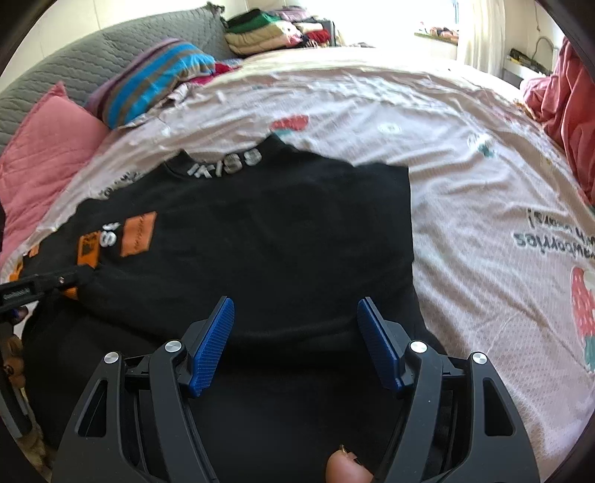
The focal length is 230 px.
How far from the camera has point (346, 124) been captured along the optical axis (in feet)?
0.925

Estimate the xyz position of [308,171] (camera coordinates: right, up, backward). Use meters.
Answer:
(0.012, 0.069, -0.210)

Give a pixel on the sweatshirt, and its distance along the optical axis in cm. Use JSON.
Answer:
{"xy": [297, 230], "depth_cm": 16.5}

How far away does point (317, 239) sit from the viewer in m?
0.158

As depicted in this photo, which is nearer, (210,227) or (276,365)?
(276,365)

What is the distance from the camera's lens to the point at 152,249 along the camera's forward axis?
0.584 feet

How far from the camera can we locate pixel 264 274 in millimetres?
149

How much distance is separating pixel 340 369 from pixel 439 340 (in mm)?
62

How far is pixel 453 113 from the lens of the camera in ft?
0.924

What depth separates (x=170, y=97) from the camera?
511mm

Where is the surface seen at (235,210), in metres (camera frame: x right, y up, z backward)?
(-0.052, 0.029, -0.191)

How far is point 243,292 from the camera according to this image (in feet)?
0.469

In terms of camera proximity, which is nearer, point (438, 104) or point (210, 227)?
point (210, 227)

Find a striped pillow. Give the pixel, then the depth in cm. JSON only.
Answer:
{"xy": [156, 77], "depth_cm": 53.2}

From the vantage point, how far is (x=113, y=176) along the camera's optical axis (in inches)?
12.66

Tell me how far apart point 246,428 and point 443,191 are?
0.239 metres

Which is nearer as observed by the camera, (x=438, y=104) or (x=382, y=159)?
(x=382, y=159)

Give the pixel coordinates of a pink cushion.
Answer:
[40,148]

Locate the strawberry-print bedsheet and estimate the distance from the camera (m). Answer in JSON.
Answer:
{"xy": [483, 185], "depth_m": 0.176}

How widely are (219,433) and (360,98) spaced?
46.3 cm

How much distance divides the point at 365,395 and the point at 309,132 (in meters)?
0.293
